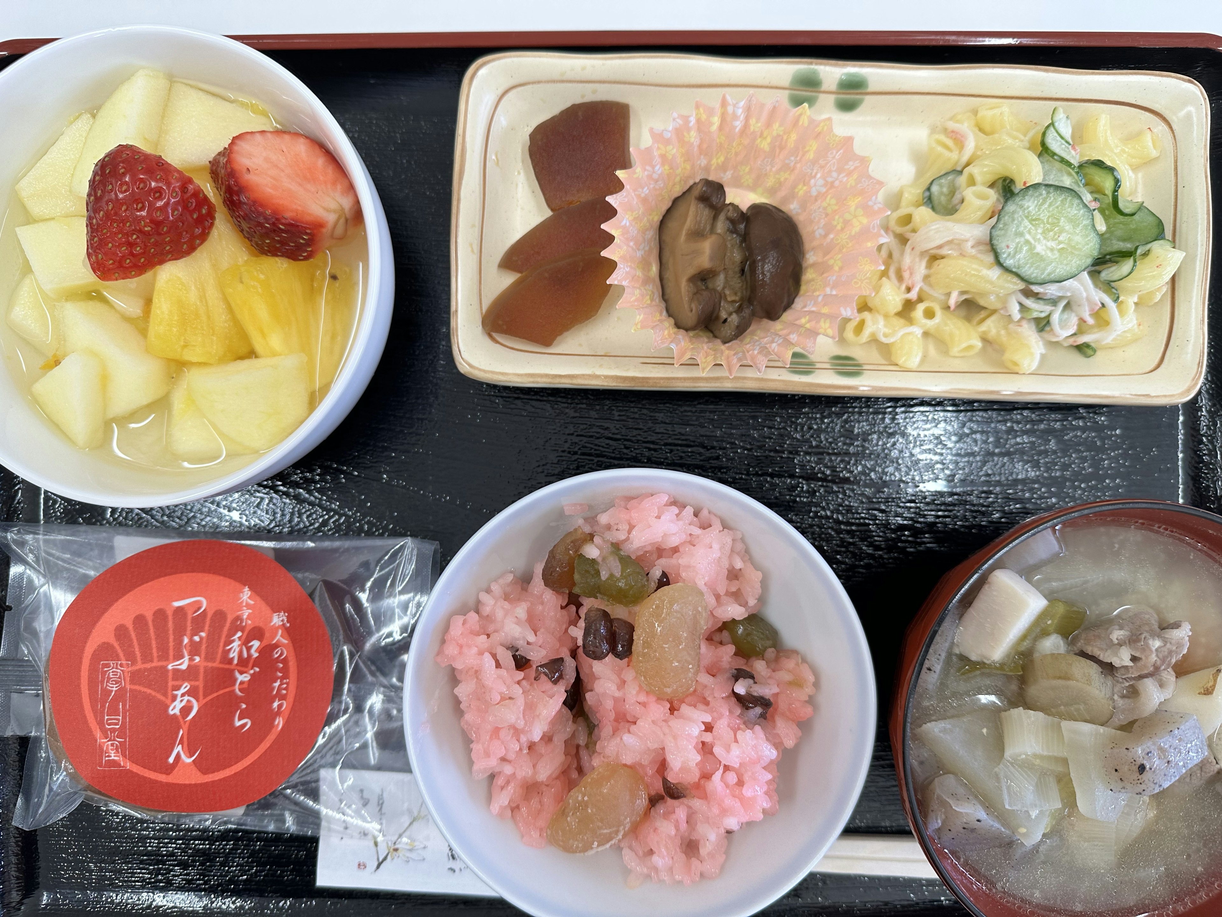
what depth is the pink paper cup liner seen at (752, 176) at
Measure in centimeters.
24.7 cm
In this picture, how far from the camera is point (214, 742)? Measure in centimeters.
23.9 cm
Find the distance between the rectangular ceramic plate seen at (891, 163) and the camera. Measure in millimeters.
253 mm
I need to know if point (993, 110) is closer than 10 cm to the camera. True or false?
false
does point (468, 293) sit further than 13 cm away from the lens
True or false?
true
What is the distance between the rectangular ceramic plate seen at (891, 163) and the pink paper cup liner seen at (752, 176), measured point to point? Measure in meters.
0.044 m
